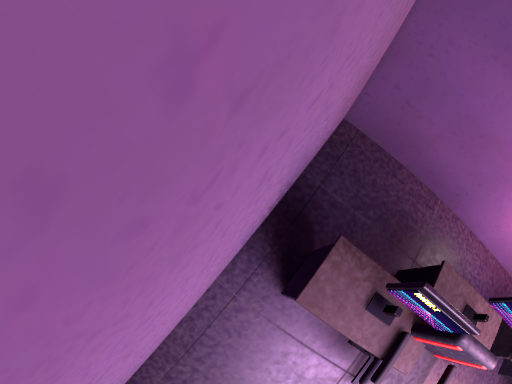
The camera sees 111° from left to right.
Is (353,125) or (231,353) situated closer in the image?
(231,353)

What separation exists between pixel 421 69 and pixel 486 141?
800mm

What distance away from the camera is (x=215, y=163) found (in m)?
0.314

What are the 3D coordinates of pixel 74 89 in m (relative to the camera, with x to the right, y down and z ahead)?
(-0.080, -0.045, 0.090)

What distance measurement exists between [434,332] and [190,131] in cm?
165.0

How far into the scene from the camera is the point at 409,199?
7.694 ft

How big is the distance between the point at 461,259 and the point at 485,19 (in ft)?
7.700

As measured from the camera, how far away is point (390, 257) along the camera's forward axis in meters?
2.145

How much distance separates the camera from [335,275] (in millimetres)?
1426

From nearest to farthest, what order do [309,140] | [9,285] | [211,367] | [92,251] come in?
[9,285]
[92,251]
[309,140]
[211,367]

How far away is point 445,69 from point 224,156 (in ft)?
6.376

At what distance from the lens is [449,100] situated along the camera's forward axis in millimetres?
1553

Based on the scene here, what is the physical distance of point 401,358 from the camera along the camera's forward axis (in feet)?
4.173

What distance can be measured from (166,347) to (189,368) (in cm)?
25.1

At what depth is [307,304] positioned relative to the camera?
1.363 m

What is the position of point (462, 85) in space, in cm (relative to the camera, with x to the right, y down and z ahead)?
(148.9, -76.8, 137.7)

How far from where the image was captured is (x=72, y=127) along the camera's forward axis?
4.04 inches

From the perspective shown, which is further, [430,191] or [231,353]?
[430,191]

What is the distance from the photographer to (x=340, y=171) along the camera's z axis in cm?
237.0

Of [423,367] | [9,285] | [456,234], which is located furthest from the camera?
[456,234]

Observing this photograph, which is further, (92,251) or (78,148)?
(92,251)

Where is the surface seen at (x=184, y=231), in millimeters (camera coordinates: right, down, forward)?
(-109, 60, 389)

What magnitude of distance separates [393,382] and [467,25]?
7.881 ft
